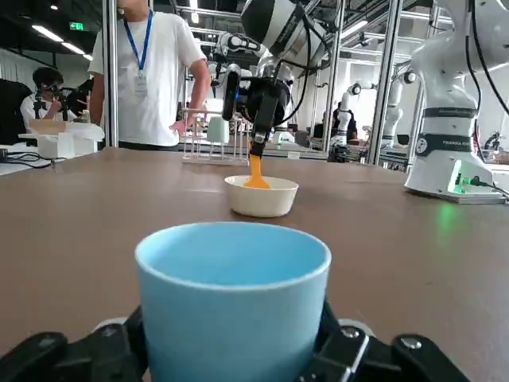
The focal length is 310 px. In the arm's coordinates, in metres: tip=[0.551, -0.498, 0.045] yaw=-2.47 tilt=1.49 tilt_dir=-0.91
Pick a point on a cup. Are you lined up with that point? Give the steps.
Cup: at (232, 302)
Going straight down, the gripper lands at: (239, 295)
Offset right in the picture ≈ 0.000 m
Offset up in the picture ≈ -0.065 m
Picture right, in the arm's axes = (cos(yaw), sin(yaw)) = (cos(-2.47), sin(-2.47)) = (-0.783, -0.622)
Picture up, in the arm's axes = (-sin(yaw), cos(yaw)) = (0.622, -0.783)
Move = offset right * picture right + offset up * picture up = 0.000 * (-0.783, -0.622) + (-0.065) * (0.622, -0.783) = (-0.040, 0.051) m
Target = tip + move = (0.551, -0.498) + (-0.040, 0.051) = (0.511, -0.447) m
Length of the move = sqrt((-0.040)^2 + 0.051^2) = 0.065 m
Lined up (within 0.02 m)? 0.065 >= 0.02, so no
